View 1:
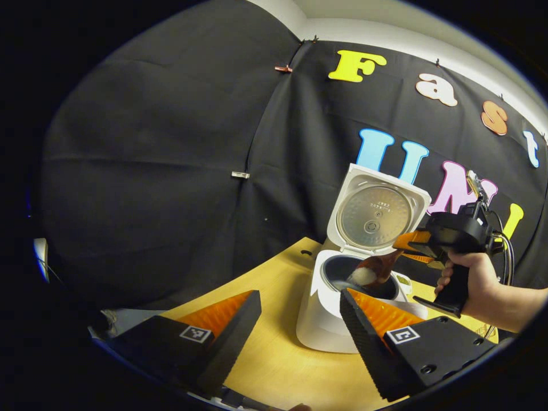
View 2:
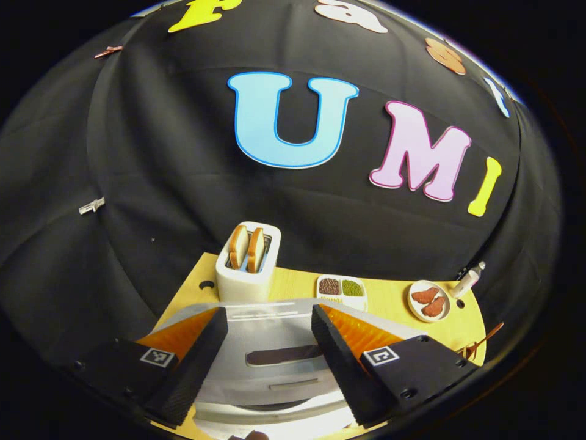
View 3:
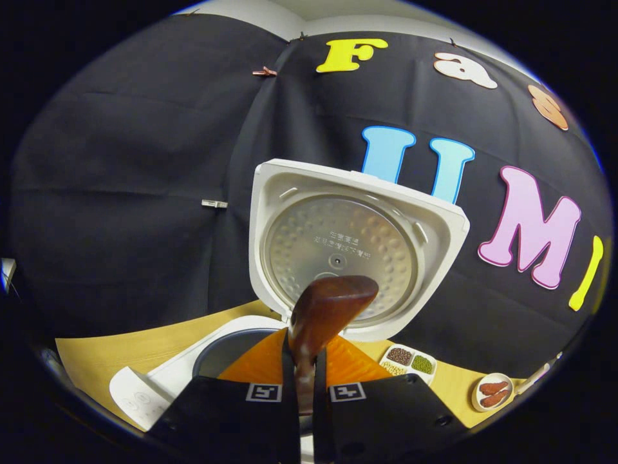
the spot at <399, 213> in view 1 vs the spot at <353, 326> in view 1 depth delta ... 31 centimetres.
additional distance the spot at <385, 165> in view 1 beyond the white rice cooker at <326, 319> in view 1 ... 48 centimetres.
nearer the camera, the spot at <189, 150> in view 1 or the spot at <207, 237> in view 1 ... The spot at <189, 150> in view 1.
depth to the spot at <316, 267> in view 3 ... 24 centimetres.
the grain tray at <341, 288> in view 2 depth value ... 57 centimetres.
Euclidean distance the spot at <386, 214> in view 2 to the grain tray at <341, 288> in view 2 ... 30 centimetres.
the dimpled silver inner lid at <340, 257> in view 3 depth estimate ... 23 centimetres.
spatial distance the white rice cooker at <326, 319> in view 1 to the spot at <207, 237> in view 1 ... 78 centimetres.
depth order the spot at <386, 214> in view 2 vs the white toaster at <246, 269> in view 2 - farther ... The spot at <386, 214> in view 2.
